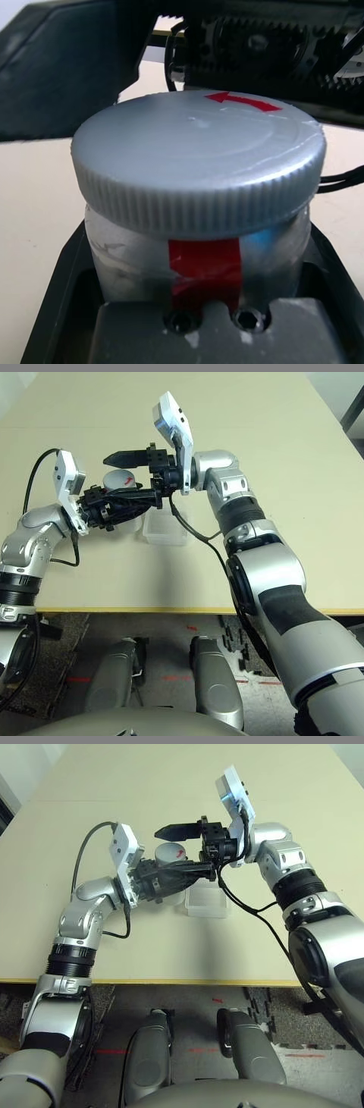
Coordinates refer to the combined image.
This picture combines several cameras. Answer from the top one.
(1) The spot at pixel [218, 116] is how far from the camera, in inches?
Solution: Roughly 3.0 in.
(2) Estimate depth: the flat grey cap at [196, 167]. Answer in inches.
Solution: Estimated at 2.3 in.
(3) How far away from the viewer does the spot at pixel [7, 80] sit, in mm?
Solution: Around 60 mm.
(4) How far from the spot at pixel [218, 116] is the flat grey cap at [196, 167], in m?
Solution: The distance is about 0.024 m.
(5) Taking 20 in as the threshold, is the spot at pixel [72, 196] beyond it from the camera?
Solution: no
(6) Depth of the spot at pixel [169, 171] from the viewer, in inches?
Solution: Close to 2.3 in.
